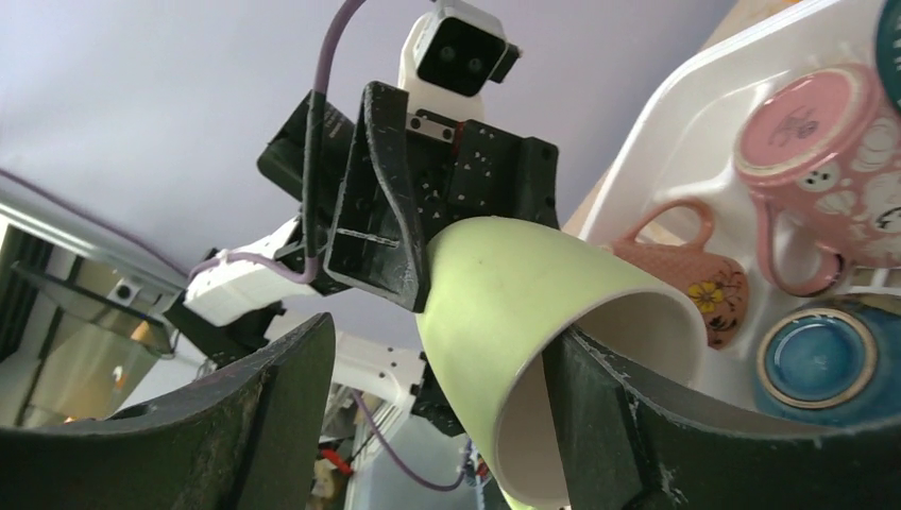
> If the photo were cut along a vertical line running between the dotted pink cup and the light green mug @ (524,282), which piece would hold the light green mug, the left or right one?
Left
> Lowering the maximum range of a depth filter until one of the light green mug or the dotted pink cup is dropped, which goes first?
The dotted pink cup
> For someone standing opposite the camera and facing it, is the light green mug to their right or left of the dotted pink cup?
Right
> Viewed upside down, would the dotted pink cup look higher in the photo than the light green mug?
No
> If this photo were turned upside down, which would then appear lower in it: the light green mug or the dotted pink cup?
The dotted pink cup
